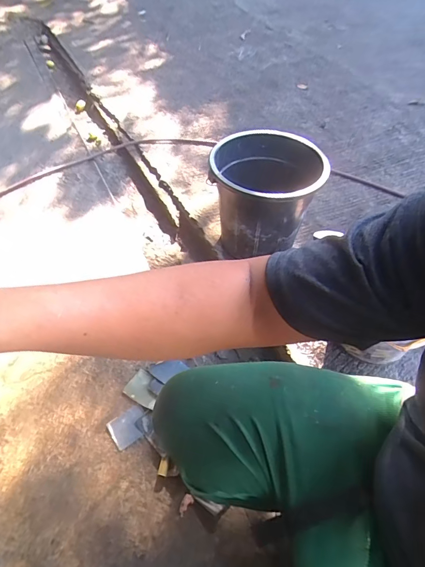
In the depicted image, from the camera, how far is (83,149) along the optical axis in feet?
5.08

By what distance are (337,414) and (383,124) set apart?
56.55 inches

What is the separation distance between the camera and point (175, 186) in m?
1.34

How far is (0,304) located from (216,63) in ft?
7.16

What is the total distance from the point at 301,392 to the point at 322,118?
1426 mm

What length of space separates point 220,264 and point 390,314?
0.16m

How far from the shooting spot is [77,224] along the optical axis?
1251 mm

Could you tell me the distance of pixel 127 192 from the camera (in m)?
1.42

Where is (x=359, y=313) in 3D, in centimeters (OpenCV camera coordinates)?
(11.8, 2.4, 29.1)

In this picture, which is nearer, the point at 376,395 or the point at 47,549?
the point at 376,395

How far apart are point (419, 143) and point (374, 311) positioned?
1.47m

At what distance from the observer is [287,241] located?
1.01 metres

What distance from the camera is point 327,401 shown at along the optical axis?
0.49 metres

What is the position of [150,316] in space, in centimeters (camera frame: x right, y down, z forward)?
(-5.4, 2.8, 31.6)

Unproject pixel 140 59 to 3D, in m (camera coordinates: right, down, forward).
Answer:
(-0.417, -1.289, 2.096)

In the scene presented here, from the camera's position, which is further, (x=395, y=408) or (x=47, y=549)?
(x=47, y=549)

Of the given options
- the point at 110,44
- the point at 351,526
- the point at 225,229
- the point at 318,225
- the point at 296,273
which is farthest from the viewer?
the point at 110,44

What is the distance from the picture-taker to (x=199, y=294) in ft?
1.08

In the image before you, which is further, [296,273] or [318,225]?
[318,225]

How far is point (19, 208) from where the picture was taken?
130.3 cm

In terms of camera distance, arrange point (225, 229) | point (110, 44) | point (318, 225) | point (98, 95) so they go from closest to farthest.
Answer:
point (225, 229)
point (318, 225)
point (98, 95)
point (110, 44)

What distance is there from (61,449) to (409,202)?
2.699 ft

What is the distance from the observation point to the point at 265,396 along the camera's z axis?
483 millimetres
